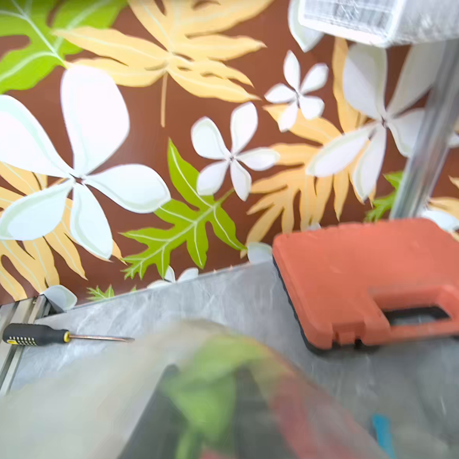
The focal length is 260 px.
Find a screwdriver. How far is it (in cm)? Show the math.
Location: (21, 334)
Opposite edges: (3, 333), (132, 340)
Size in pixels = √((132 - 3)² + (340 - 333)²) = 129 px
Physical size ≈ 19.1 cm
Depth = focal length × physical size / size in pixels = 260 × 19.1 / 129 = 38.5 cm
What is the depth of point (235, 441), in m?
0.104
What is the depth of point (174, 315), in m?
0.407
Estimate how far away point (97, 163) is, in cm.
37.1
